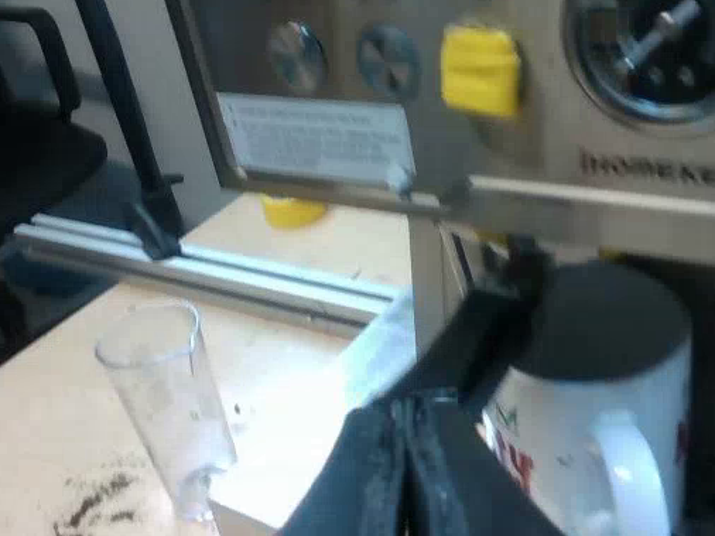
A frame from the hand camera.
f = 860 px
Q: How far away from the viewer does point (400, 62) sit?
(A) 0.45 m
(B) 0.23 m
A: B
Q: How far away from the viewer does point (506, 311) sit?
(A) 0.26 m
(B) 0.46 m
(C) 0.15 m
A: A
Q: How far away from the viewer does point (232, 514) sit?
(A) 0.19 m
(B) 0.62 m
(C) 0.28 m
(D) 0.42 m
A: D
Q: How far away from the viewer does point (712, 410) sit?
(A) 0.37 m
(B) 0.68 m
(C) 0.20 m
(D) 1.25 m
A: A
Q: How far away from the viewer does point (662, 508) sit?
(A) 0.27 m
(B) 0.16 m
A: A
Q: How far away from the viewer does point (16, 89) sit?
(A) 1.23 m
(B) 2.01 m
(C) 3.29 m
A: B
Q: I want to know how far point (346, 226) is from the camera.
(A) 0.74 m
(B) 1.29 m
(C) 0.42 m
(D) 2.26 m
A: A
